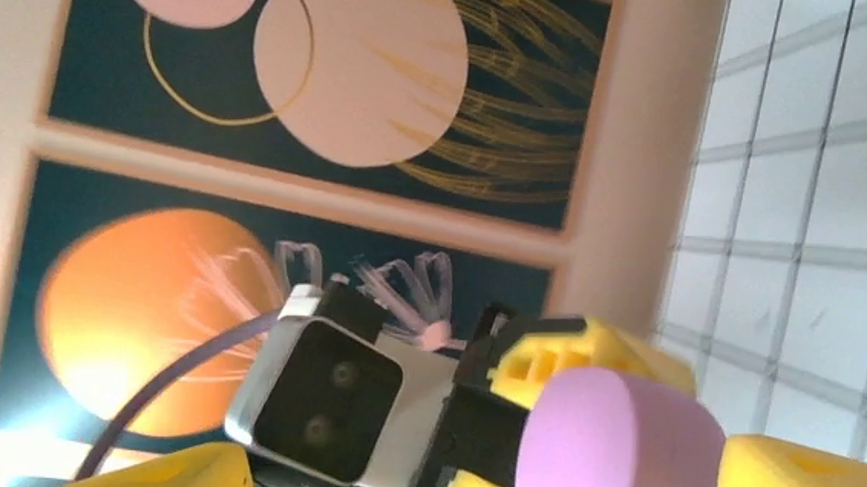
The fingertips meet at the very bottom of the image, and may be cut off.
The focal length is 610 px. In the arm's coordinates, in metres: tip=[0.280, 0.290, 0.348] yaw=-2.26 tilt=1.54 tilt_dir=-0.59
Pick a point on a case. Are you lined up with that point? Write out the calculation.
Case: pixel (624, 478)
Where the gripper would land if lowered vertically: right of the image
Gap right in the image ≈ -0.005 m
Gap up in the image ≈ 0.008 m
Image right, in the arm's axes = (cos(yaw), sin(yaw)) = (cos(-2.26), sin(-2.26)) = (-0.636, -0.772)
Image up, in the arm's axes = (-sin(yaw), cos(yaw)) = (0.772, -0.636)
Move = gap right × image right + gap up × image up = -0.005 × (-0.636, -0.772) + 0.008 × (0.772, -0.636) = (0.009, -0.001) m
Goal = tip + move = (0.280, 0.290) + (0.009, -0.001) = (0.289, 0.289) m
Length of the move = √(0.009² + (-0.001)²) = 0.009 m
Lined up (within 0.02 m)? 0.009 < 0.02, so yes
